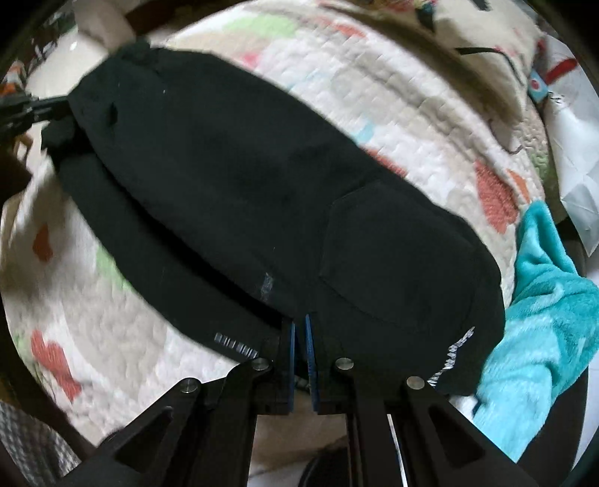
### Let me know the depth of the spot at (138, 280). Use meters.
0.135

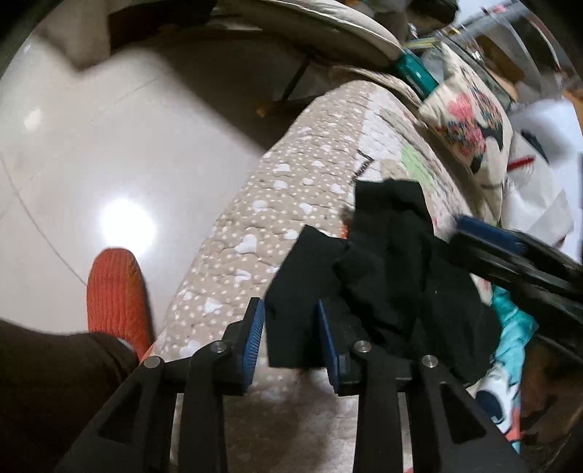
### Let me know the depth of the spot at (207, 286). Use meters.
0.156

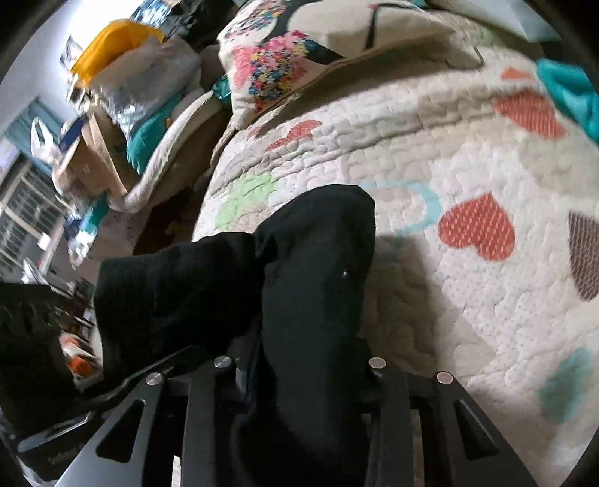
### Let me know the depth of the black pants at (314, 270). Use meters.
0.108

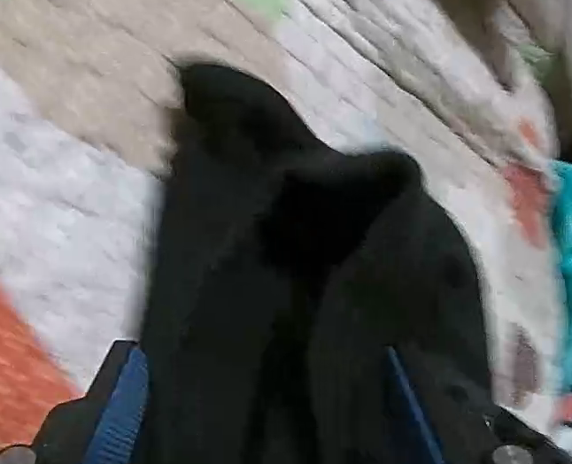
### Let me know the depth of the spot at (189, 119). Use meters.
0.184

